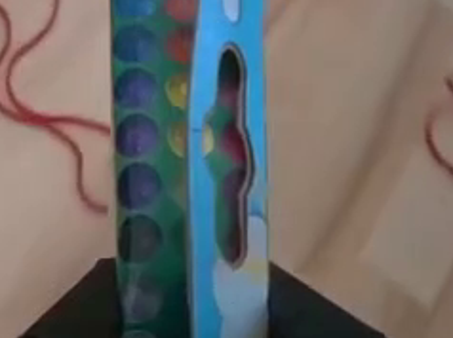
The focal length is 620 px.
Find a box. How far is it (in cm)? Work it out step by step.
Pixel: (189, 135)
Opposite edges: (114, 169), (264, 163)
Size in pixels = √((264 − 114)² + (169 − 163)²) = 150 px
Real size ≈ 1.9 cm
Distance from the camera = focal length × real size ÷ size in pixels = 620 × 1.9 ÷ 150 = 7.9 cm
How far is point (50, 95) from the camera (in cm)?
27.3
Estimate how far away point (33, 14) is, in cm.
28.7
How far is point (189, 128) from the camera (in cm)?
7.7
